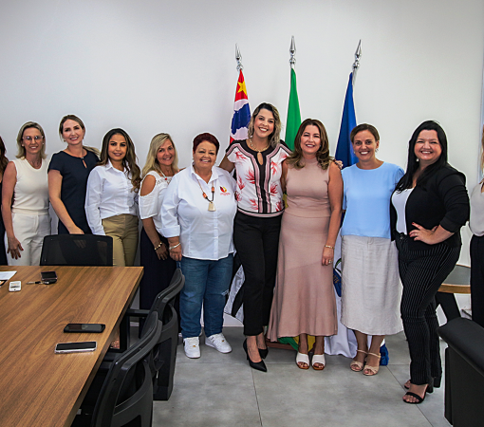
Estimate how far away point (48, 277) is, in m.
2.469
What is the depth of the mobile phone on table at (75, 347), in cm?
163.8
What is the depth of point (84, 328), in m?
1.811
